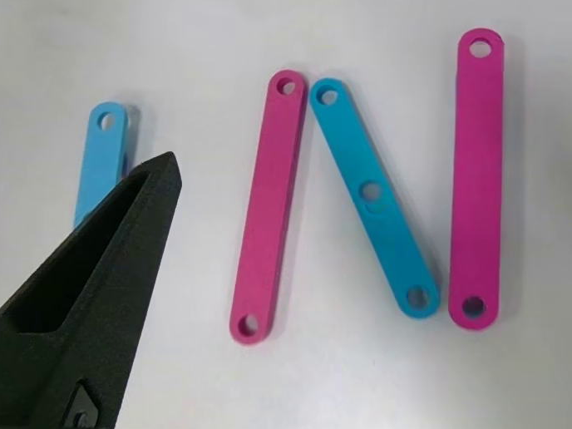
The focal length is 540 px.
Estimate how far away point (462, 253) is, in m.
0.22
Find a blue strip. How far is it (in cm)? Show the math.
Position in the image: (362, 170)
Opposite edges: (322, 80), (426, 316)
Size in the image = √((426 - 322)² + (316 - 80)²) = 258 px
Physical size ≈ 11.7 cm
Depth = focal length × physical size / size in the image = 540 × 11.7 / 258 = 24.5 cm
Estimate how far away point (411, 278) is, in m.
0.23
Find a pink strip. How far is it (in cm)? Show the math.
Position in the image: (284, 106)
Opposite edges: (247, 343), (290, 70)
Size in the image = √((290 - 247)² + (343 - 70)²) = 276 px
Physical size ≈ 12.6 cm
Depth = focal length × physical size / size in the image = 540 × 12.6 / 276 = 24.7 cm
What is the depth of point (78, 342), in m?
0.08
